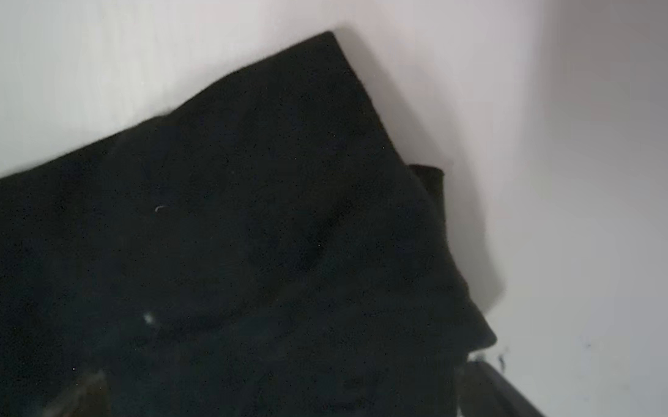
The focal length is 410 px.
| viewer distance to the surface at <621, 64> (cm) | 14.2 |
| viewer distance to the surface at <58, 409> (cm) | 7.7 |
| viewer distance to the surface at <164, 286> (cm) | 15.1 |
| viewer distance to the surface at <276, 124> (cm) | 12.8 |
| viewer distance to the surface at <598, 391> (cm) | 19.3 |
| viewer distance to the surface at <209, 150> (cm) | 13.1 |
